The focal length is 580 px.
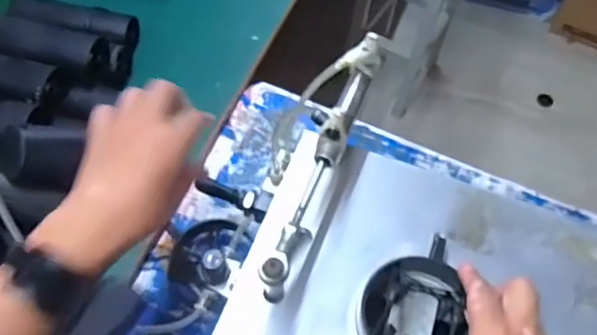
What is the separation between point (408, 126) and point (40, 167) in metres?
1.312

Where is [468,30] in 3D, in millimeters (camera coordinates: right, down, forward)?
(546, -441, 1877)

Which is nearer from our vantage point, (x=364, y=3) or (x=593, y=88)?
(x=364, y=3)

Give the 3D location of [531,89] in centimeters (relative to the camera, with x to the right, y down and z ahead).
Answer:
(73.9, -24.7, 185.0)

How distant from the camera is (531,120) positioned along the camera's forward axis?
66.01 inches

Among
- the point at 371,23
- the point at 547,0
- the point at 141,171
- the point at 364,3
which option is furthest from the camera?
the point at 547,0

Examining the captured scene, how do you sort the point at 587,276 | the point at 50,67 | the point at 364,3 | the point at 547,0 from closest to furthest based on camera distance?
1. the point at 587,276
2. the point at 50,67
3. the point at 364,3
4. the point at 547,0

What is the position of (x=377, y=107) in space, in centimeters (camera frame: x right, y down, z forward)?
(23.6, -18.1, 175.1)

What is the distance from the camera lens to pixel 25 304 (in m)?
0.388

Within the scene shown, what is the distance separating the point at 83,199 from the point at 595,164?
1587 mm

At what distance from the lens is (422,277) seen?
19.37 inches

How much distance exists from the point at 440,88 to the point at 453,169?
1.022 metres

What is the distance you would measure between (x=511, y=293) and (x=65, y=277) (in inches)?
12.80

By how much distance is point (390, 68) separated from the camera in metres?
1.776

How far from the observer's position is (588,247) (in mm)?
524

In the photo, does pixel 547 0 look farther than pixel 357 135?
Yes

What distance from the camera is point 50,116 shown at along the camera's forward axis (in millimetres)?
663

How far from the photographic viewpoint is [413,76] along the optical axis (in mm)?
1597

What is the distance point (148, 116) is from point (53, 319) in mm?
167

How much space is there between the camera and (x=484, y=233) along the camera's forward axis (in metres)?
0.524

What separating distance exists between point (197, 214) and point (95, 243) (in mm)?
286

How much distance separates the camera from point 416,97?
1.733 metres
